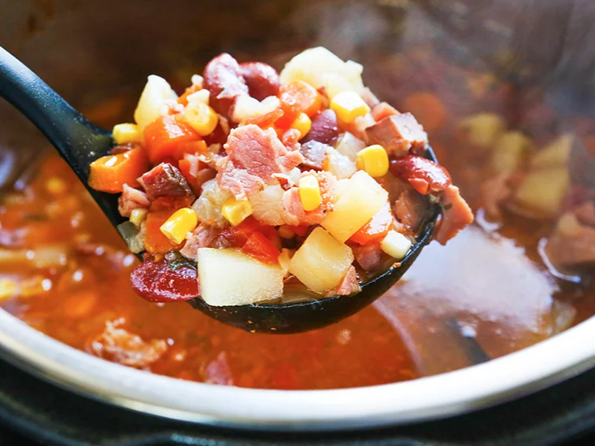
The diced potato at (236, 278) and the yellow corn kernel at (179, 225) are 0.020 m apart.
Lengthwise, the kidney bean at (164, 281) comes in at around 0.017 m.
The true width of the kidney bean at (164, 281) is 0.010 m.
